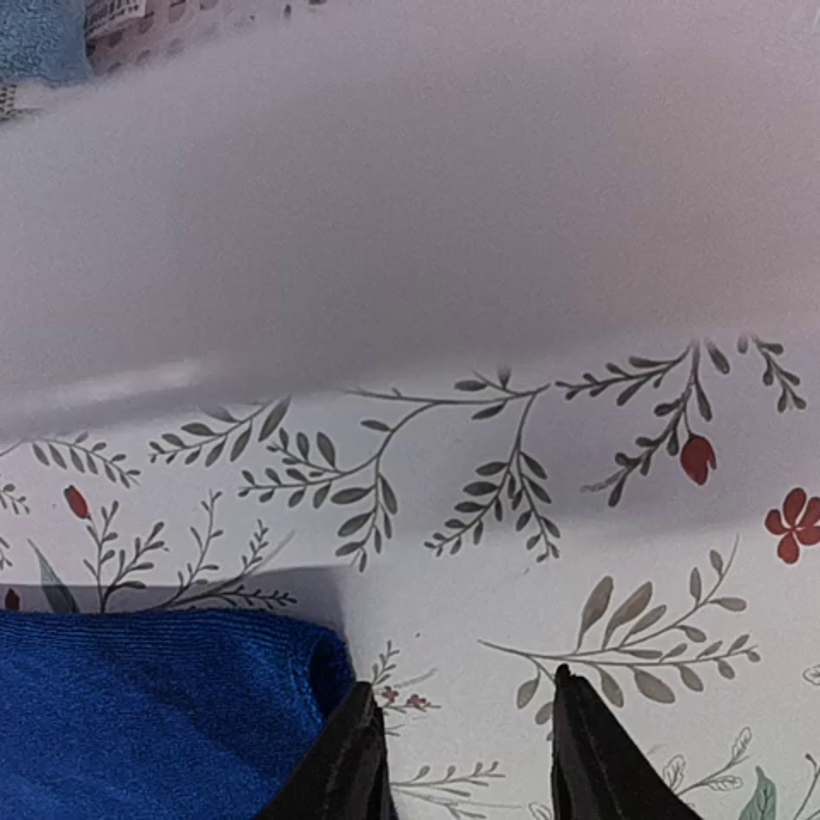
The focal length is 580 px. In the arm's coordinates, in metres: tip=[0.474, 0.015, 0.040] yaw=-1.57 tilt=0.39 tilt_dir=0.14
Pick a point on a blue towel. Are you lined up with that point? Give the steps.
Blue towel: at (178, 716)
Where the gripper would land: (475, 629)
Error right in the image ≈ -0.079 m
Error up in the image ≈ -0.031 m
Image right, in the arm's axes = (cos(yaw), sin(yaw)) = (cos(-1.57), sin(-1.57)) = (0.001, -1.000)
Image up, in the arm's axes = (-sin(yaw), cos(yaw)) = (1.000, 0.001)
Move = error right × image right + error up × image up = -0.079 × (0.001, -1.000) + (-0.031) × (1.000, 0.001) = (-0.031, 0.079) m
New position = tip + move = (0.474, 0.015) + (-0.031, 0.079) = (0.443, 0.094) m
Length of the move = √((-0.031)² + 0.079²) = 0.085 m
Lined up (within 0.02 m)? 0.085 ≥ 0.02, so no
